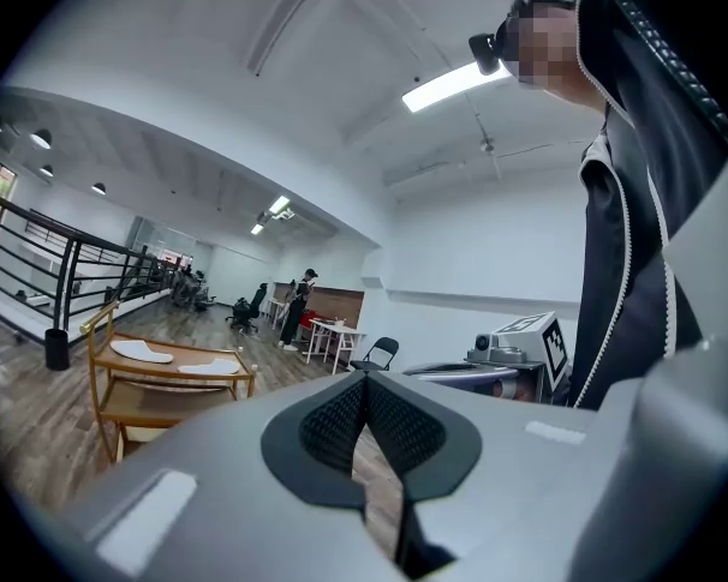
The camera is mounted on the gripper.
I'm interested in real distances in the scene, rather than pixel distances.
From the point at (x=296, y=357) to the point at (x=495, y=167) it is 4.06 meters.
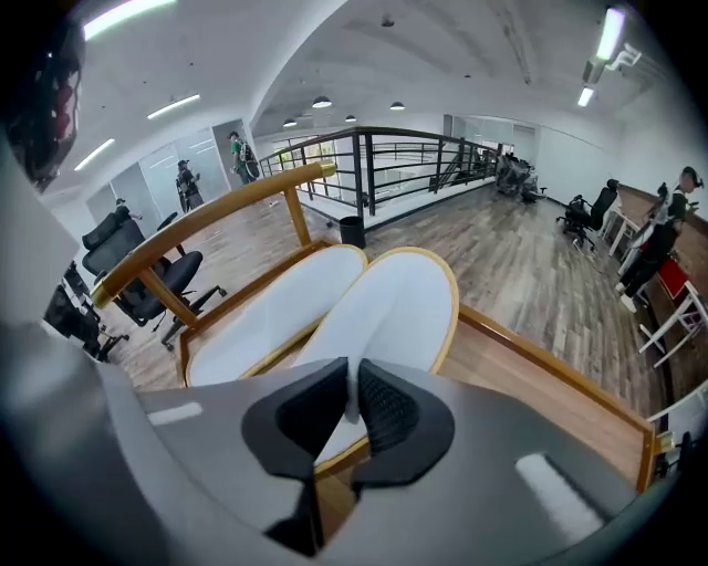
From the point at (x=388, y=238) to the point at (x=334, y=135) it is 1.19 meters.
